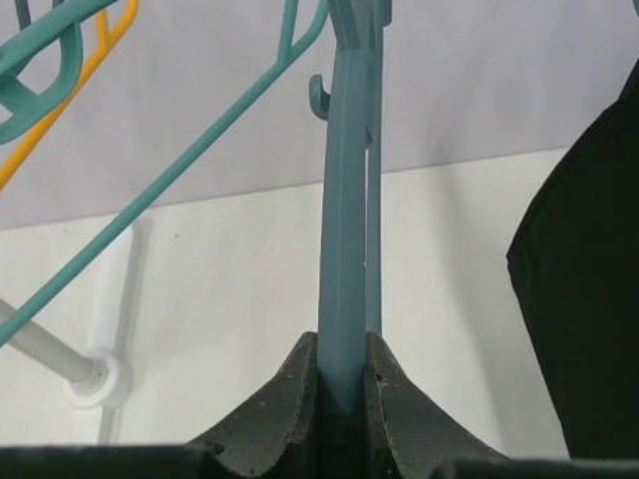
Q1. Which lies at the greater depth: the point at (461, 318) or the point at (46, 451)?
A1. point at (461, 318)

Q2. Range to the point at (598, 354)? I need it in centimeters.
A2. 31.0

Q3. What's the camera's distance to the point at (552, 303)? I need it in centimeters.
A3. 35.7

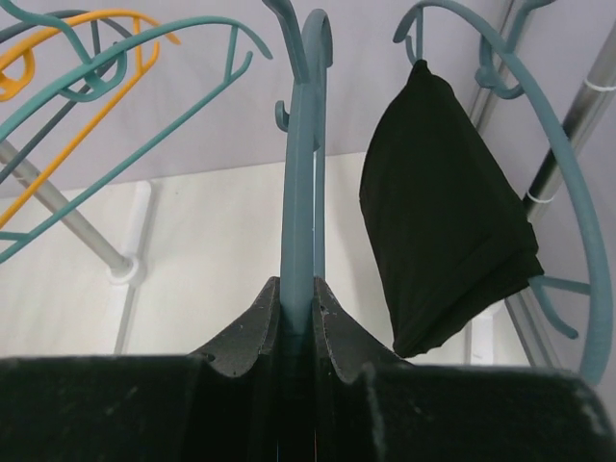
Q4. Which lies at the greater depth: the point at (360, 276) or the point at (340, 152)?
A4. point at (340, 152)

Q5. Range to the point at (237, 181)? I need it in centimeters.
A5. 72.5

Q6. What's the camera's distance to the point at (227, 259)? I need it in centimeters.
A6. 63.2

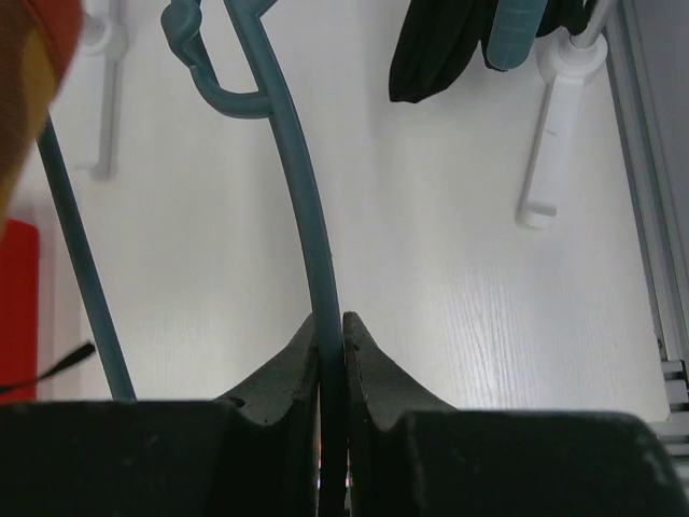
Q7. Which lies at the greater depth: the point at (318, 281) or the point at (600, 81)?
A7. point at (600, 81)

Q8. Range to the point at (195, 195)? I need it in centimeters.
A8. 49.1

Q9. What's the camera's distance to the point at (477, 95)? I need it in centimeters.
A9. 45.9

